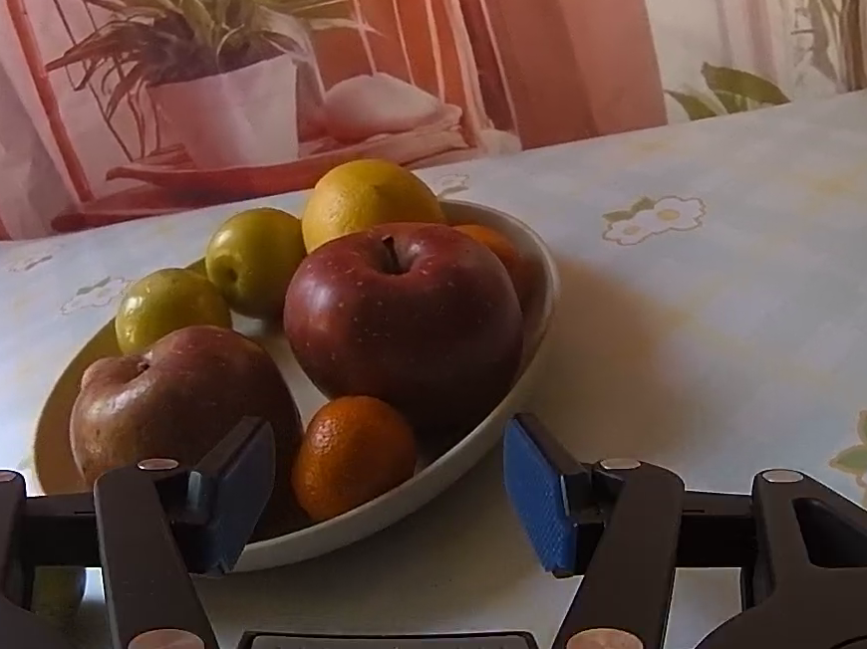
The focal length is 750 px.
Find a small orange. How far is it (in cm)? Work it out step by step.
Location: (353, 454)
Edge pixels: (291, 482), (408, 421)
Size in the image = √((408 − 291)² + (482 − 421)²) = 132 px
True size ≈ 3.3 cm
Depth = focal length × true size / size in the image = 750 × 3.3 / 132 = 18.8 cm
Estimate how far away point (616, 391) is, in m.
0.217
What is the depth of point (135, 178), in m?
0.645
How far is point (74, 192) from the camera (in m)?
0.677
